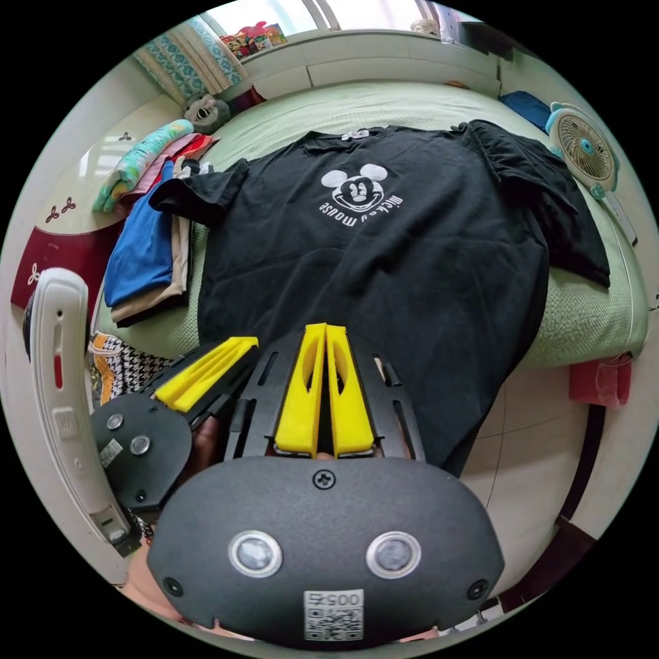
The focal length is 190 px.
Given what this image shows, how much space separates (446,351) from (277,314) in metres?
0.211

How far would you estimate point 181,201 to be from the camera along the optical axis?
25.3 centimetres

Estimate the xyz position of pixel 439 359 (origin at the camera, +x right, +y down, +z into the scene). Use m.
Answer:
(0.115, 0.027, 0.186)

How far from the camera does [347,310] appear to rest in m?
0.225

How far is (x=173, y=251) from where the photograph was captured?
0.287 meters

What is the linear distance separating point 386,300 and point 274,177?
1.152 ft

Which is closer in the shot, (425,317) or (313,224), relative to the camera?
(425,317)

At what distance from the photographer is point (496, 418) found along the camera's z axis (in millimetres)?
528

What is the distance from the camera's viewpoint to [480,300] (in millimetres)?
183

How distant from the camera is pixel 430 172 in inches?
9.09

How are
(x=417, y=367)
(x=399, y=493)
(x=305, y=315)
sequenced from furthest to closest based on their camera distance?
(x=305, y=315), (x=417, y=367), (x=399, y=493)

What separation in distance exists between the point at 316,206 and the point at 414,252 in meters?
0.172

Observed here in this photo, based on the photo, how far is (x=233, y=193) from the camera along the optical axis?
1.008 feet

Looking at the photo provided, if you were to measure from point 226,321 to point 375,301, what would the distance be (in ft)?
0.741

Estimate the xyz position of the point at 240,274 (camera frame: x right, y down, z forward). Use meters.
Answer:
(-0.147, -0.095, 0.280)

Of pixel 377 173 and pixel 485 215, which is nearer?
pixel 485 215

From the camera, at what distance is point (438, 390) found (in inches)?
7.10

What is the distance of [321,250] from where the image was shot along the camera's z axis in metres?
0.245

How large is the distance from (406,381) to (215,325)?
0.297 meters

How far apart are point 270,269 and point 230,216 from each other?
0.600 feet

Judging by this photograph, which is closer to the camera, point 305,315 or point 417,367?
point 417,367

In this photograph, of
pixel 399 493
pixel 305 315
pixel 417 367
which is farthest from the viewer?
pixel 305 315

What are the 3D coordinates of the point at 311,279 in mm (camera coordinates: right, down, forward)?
(-27, -71, 243)
